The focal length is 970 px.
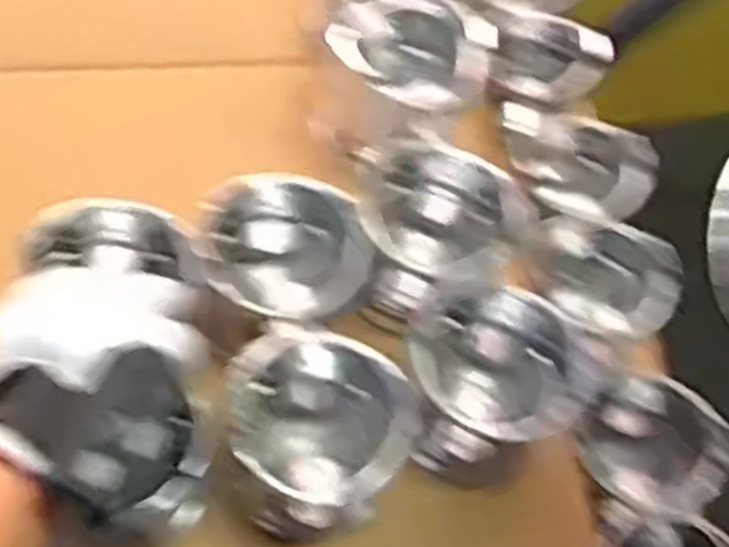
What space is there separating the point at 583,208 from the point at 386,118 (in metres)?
0.161

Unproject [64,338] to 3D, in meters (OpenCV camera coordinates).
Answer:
(-0.132, 0.029, 0.416)

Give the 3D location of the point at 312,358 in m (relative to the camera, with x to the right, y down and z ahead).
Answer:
(-0.028, 0.045, 0.507)

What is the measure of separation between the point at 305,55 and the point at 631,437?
33.4cm

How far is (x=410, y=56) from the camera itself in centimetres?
65.1

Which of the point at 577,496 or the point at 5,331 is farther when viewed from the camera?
the point at 577,496

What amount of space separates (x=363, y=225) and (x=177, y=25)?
24.6 centimetres

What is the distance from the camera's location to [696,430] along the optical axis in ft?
2.078

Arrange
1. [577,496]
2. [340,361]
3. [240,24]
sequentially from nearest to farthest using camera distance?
[340,361], [577,496], [240,24]

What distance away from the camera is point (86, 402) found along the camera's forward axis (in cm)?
39.3

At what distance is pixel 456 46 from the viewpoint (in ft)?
2.075

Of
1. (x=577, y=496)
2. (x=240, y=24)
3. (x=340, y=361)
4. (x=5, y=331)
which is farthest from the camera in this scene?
(x=240, y=24)

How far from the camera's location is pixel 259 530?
20.25 inches

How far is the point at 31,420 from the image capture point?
0.382 m

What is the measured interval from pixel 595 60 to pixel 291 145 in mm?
262

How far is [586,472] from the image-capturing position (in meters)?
0.586

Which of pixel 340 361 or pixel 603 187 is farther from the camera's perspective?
pixel 603 187

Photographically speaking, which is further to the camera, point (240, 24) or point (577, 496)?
point (240, 24)

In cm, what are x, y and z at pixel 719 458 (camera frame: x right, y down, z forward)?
(21.1, 11.2, 60.4)

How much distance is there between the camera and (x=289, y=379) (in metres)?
0.516

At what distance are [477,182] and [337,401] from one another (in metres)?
0.156

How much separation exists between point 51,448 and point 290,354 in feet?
0.523

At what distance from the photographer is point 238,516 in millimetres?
510
